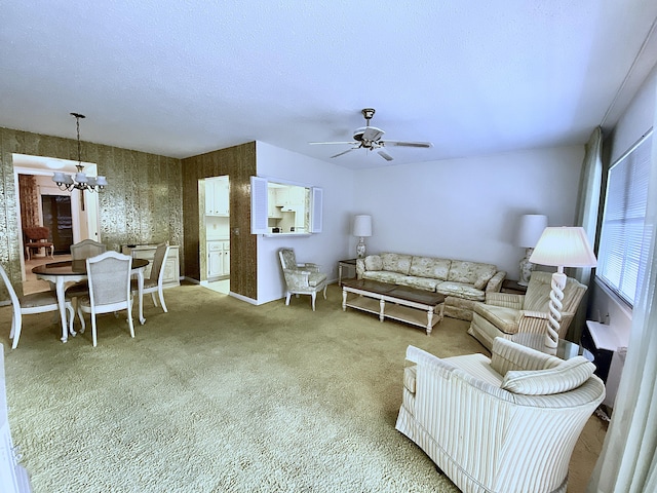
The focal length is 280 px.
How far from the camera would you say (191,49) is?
6.53 feet

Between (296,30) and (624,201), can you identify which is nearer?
(296,30)

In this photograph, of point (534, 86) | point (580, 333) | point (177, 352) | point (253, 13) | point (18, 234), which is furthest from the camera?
point (18, 234)

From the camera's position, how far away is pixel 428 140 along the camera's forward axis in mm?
4023

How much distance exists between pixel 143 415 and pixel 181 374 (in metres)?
0.52

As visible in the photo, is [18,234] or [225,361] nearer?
[225,361]

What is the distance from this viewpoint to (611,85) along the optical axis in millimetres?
2305

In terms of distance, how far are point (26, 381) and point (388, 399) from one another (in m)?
2.95

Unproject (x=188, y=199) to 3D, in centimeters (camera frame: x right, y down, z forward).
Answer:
(-288, -96, 581)

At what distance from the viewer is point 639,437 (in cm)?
109

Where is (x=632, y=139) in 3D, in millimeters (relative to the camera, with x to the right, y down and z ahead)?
(2734, -964, 2539)

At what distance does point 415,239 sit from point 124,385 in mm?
4888

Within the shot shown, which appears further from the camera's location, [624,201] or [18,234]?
[18,234]

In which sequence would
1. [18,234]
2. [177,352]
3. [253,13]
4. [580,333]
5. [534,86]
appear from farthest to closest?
[18,234] → [580,333] → [177,352] → [534,86] → [253,13]

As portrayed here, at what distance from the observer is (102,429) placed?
6.04 feet

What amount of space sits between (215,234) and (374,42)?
16.9ft

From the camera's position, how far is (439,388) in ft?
5.00

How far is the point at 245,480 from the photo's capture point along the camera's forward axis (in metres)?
1.51

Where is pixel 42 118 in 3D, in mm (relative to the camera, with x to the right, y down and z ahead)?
(-3532, -1579, 3492)

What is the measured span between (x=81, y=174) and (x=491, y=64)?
4542 millimetres

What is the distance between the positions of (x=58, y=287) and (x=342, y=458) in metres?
3.36

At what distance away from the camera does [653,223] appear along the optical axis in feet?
3.73

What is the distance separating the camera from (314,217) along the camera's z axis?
17.6 ft
